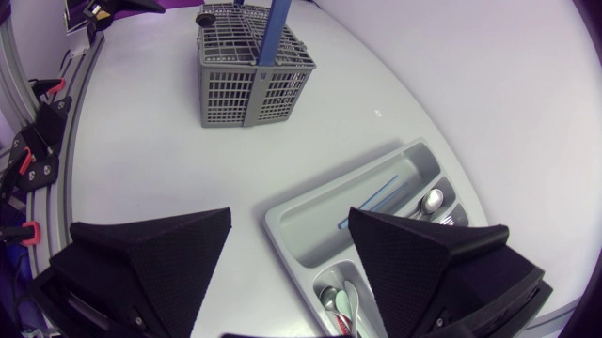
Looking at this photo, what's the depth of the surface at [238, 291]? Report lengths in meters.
0.202 metres
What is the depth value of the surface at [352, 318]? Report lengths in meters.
0.209 metres
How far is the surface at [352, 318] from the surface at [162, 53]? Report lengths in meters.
0.580 metres
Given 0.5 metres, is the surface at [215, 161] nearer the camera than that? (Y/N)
Y
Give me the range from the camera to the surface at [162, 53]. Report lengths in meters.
0.359 metres
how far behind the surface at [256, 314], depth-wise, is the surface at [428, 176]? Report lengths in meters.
0.183 metres
